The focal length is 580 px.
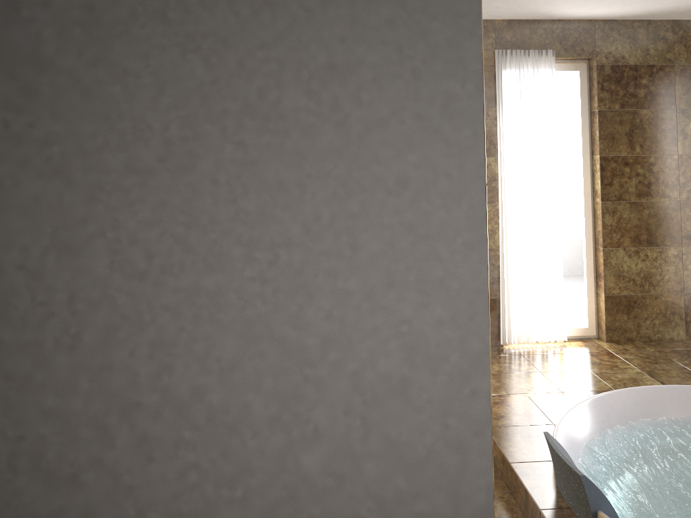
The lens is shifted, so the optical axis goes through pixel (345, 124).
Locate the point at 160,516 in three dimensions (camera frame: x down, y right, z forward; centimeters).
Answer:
(37, -18, 56)

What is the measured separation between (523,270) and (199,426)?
166 inches

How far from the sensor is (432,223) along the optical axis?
0.59 metres

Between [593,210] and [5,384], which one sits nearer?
[5,384]

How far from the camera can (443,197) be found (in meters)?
0.59

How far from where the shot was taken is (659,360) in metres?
4.06

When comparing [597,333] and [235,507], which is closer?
[235,507]

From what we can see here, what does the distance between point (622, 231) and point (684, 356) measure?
941mm

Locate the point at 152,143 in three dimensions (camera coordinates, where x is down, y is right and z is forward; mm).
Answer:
(18, -191, 575)

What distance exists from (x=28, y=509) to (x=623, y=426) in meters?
3.15

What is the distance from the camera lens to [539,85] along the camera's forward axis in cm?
452

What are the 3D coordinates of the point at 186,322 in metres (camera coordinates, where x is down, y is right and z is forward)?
(0.19, -0.15, 0.57)

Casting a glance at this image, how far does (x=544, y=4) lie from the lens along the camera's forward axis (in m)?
4.10

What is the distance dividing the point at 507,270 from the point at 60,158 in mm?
4234

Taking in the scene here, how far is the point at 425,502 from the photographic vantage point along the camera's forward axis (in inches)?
22.6

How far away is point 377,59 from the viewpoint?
0.59 m

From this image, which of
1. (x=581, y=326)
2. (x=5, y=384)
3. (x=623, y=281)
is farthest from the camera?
(x=581, y=326)

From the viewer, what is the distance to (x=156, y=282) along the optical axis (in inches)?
22.3

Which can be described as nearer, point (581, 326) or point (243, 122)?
point (243, 122)

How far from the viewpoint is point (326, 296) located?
1.89 ft

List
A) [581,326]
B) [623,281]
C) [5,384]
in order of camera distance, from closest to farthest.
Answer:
[5,384] < [623,281] < [581,326]

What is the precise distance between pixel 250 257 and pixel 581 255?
7.32 m

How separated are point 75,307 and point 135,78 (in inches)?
9.0
